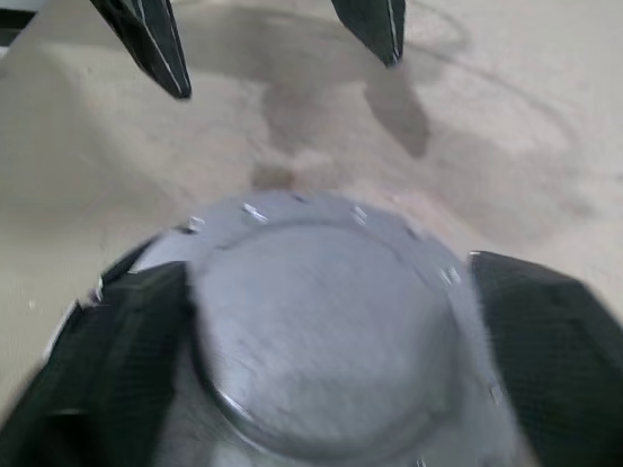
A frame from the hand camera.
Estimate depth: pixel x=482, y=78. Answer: Roughly 9.9 in.
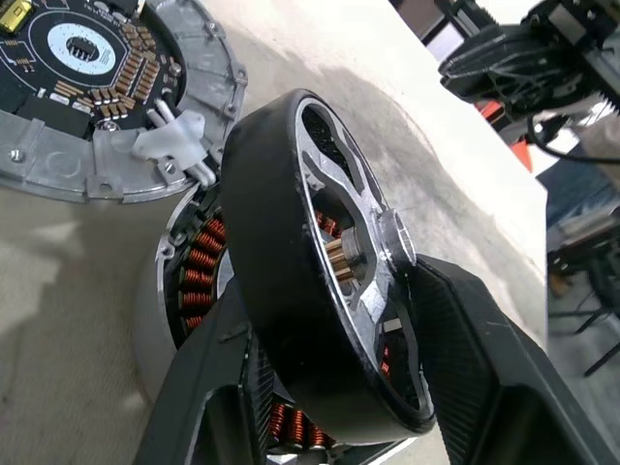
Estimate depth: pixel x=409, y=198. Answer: Roughly 10.7 in.
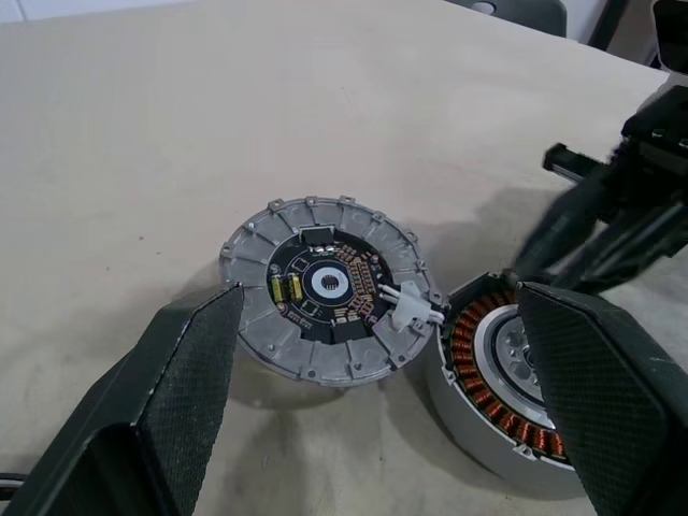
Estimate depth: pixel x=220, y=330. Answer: Roughly 3.5 in.
